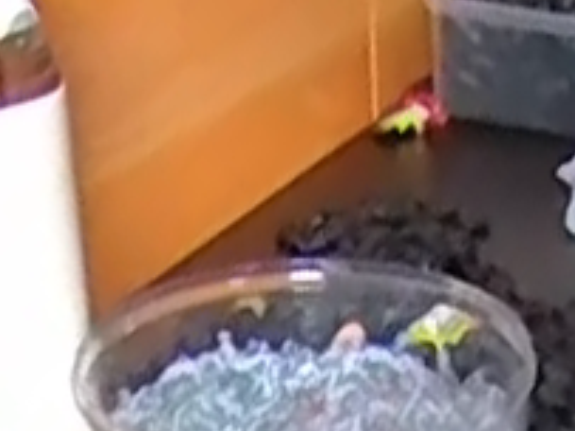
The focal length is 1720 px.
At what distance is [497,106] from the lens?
1225mm

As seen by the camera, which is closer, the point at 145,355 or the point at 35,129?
the point at 35,129

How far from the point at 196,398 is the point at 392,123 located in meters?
0.501

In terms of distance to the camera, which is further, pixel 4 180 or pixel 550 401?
pixel 550 401

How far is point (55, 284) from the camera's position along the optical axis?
2.510 ft

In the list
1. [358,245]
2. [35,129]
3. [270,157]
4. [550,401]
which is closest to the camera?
[35,129]

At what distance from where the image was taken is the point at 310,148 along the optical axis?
121.2 centimetres

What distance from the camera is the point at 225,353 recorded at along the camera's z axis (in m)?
0.835

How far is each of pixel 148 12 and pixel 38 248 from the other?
1.171 feet

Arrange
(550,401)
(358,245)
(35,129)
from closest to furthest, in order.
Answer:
(35,129)
(550,401)
(358,245)

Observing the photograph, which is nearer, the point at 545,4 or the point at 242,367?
the point at 242,367

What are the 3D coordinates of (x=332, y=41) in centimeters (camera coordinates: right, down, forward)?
(3.2, -12.2, 121.2)

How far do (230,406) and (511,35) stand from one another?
51.2 centimetres

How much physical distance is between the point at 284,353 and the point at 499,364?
10.9cm

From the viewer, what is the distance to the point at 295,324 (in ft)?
2.913

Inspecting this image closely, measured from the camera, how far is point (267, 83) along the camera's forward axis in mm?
1163

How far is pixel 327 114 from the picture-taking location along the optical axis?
1.224 metres

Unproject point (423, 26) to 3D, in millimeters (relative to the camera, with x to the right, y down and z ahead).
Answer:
(99, -138, 1259)

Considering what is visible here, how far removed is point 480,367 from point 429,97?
0.471 meters

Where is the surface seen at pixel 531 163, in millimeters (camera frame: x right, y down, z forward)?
(174, -38, 1222)

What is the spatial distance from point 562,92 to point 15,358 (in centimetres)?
54.0

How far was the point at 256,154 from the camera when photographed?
3.860ft

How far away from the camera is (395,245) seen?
101.9 centimetres
